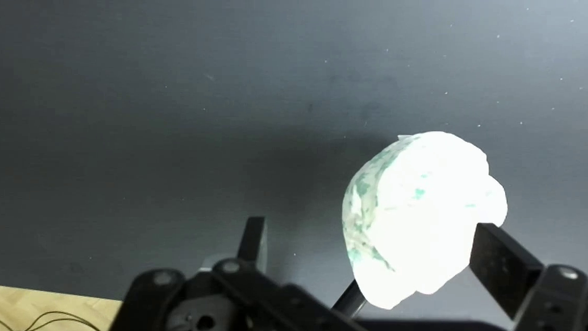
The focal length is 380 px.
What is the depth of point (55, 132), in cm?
46.5
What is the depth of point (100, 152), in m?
0.473
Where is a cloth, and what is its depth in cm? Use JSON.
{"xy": [429, 214], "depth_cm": 25.2}
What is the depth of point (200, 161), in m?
0.472
